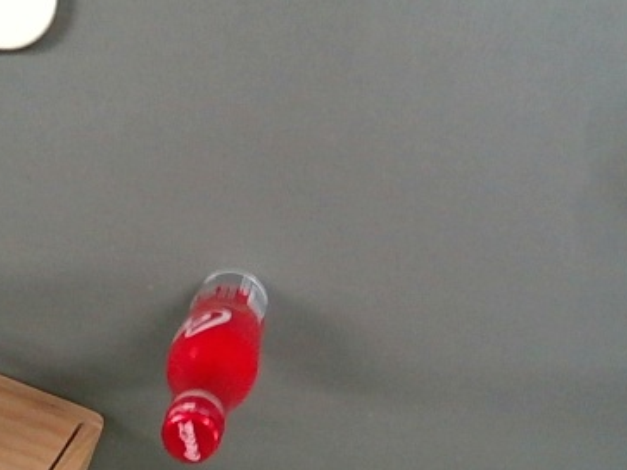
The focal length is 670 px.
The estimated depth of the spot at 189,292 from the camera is 48 cm.
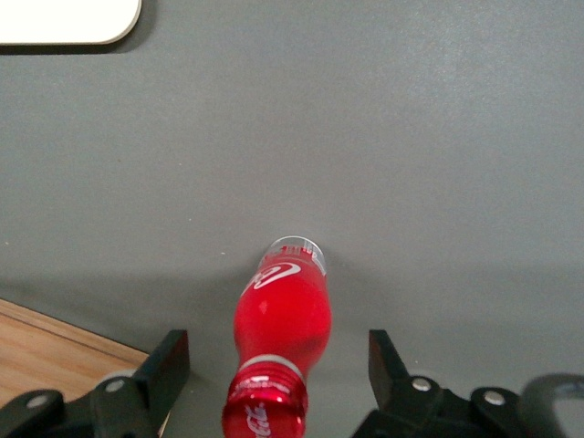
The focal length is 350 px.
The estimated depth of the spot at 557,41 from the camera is 27 cm.
